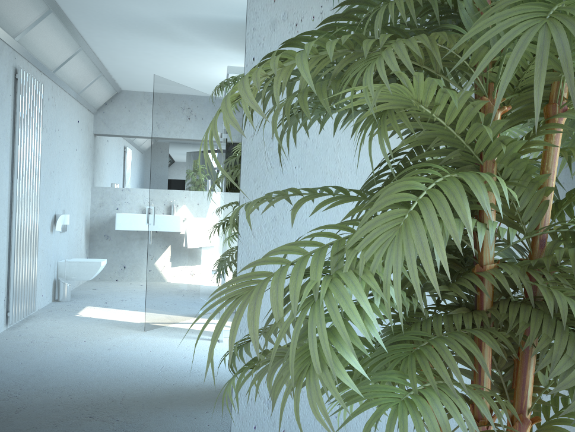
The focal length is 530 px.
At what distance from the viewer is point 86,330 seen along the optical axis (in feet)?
5.95

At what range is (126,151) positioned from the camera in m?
1.82

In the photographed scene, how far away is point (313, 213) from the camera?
2.65 ft

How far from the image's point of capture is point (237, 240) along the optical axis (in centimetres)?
189

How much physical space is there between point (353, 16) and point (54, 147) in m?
1.19

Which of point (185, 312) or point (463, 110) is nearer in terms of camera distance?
point (463, 110)

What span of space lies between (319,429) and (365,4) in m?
1.49

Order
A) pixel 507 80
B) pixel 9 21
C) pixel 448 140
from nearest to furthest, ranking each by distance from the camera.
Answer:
pixel 507 80 → pixel 448 140 → pixel 9 21

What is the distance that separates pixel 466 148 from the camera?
31.8 inches

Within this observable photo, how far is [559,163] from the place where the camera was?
2.05m

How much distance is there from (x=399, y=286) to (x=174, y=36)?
1507 millimetres

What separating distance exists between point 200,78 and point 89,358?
1.05m

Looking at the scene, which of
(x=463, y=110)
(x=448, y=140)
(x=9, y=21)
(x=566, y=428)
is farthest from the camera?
(x=566, y=428)

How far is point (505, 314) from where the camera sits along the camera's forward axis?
78 centimetres

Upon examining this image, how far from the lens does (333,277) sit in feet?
2.17

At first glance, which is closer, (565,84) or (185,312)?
(565,84)

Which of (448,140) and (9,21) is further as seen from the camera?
(9,21)

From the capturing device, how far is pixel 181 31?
72.7 inches

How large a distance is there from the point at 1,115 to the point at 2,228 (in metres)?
0.38

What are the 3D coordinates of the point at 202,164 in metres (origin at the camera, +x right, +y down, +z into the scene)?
(-0.30, -0.18, 1.86)

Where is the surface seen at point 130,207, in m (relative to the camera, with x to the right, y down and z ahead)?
(-0.54, -0.03, 1.83)

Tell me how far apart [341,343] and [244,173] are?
1.30m

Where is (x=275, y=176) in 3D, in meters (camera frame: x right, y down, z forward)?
(-0.04, -0.14, 1.89)
